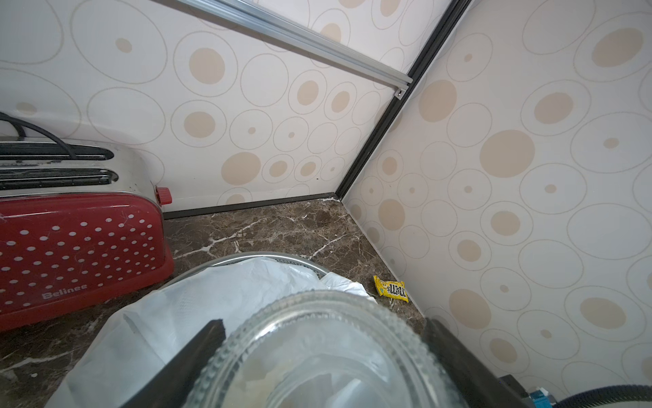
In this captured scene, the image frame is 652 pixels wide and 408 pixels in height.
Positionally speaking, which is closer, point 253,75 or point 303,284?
point 303,284

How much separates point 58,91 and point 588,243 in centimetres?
95.9

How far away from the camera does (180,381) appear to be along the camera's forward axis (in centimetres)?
6.2

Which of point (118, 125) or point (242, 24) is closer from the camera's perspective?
point (242, 24)

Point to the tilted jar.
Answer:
(328, 356)

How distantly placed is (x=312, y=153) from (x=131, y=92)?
44.0cm

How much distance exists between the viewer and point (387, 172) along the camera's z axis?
792mm

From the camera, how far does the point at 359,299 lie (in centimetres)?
8.3

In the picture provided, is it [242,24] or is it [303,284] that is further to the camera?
[242,24]

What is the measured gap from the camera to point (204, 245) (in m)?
0.522

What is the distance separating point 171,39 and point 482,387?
493mm

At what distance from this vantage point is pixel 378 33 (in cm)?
53.3

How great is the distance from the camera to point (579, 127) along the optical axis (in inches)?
18.00

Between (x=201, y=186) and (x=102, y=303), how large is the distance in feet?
0.934

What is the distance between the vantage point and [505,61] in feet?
1.752

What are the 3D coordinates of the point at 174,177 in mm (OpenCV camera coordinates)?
(-340, -57, 517)

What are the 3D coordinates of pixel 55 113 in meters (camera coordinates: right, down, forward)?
(-0.403, -0.128, 0.340)

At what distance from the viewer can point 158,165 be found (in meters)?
0.481
